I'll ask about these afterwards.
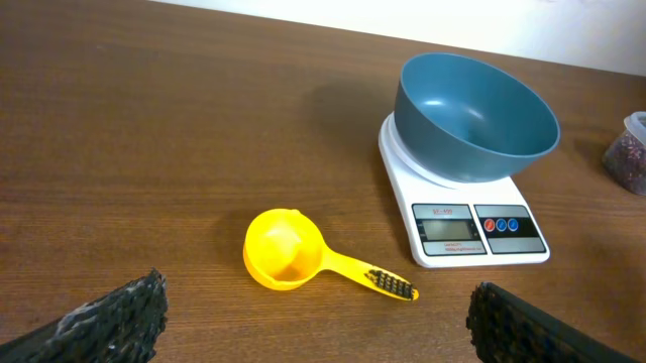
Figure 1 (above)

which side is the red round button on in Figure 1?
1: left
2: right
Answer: 2
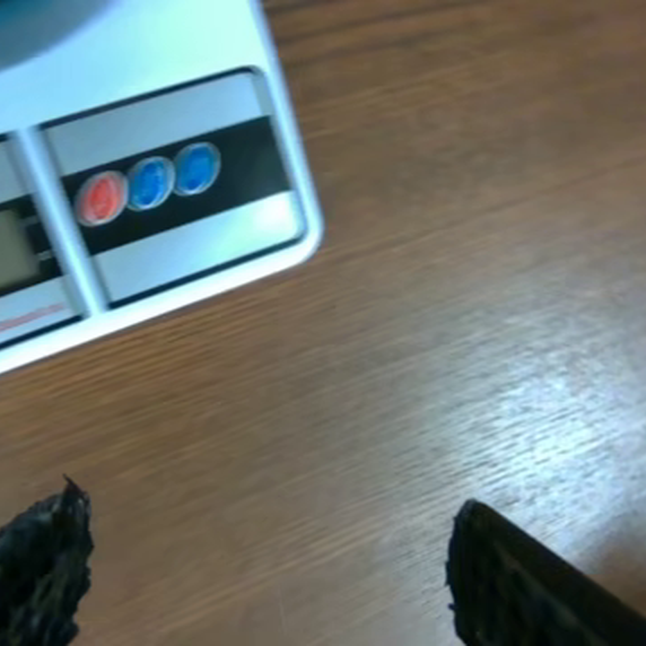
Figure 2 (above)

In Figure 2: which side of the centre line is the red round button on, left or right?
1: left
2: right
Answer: 1
